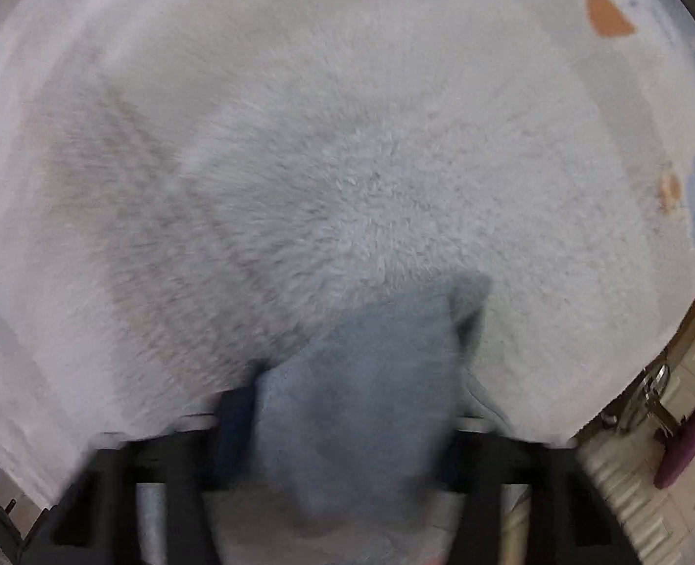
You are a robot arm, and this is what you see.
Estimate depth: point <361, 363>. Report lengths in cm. 11.0
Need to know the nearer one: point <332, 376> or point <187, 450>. point <187, 450>
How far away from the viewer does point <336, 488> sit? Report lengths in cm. 9.1
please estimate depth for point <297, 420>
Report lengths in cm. 10.2
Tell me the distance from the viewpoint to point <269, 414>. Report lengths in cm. 10.2
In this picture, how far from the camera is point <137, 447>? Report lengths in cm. 6.0
